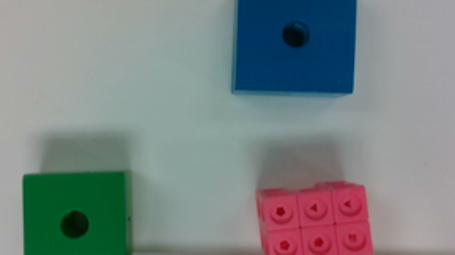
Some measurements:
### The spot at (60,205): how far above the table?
around 2.8 cm

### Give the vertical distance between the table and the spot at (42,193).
around 2.8 cm

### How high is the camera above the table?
around 31.5 cm

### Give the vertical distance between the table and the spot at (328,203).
around 3.7 cm

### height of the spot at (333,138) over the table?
around 0.0 cm

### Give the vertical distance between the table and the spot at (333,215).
around 3.8 cm

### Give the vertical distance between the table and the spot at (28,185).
around 2.8 cm

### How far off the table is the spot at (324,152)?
around 0.0 cm

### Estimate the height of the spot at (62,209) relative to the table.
around 2.8 cm

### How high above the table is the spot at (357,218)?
around 3.8 cm

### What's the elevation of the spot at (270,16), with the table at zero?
around 2.8 cm

